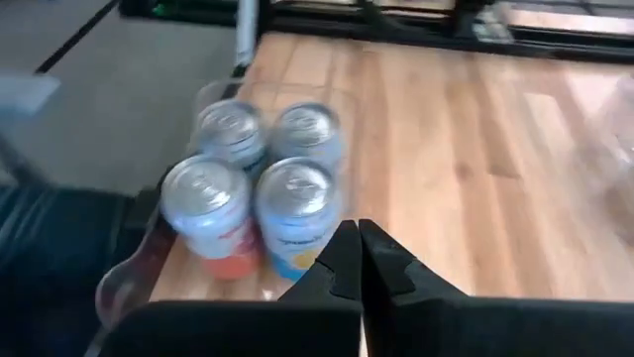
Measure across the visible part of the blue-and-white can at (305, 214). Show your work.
Real span ≈ 6.6 cm
Edge pixels: (261, 229), (342, 202)
Span in pixels = √((342 − 261)² + (229 − 202)²) = 85 px
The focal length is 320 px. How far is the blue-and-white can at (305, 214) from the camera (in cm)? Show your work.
Depth = focal length × real span ÷ span in pixels = 320 × 6.6 ÷ 85 = 24.8 cm
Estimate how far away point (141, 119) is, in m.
1.443
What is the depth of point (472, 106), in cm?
49.5
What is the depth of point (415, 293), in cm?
6.1
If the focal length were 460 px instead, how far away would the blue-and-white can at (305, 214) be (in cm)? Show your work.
Depth = focal length × real span ÷ span in pixels = 460 × 6.6 ÷ 85 = 35.7 cm
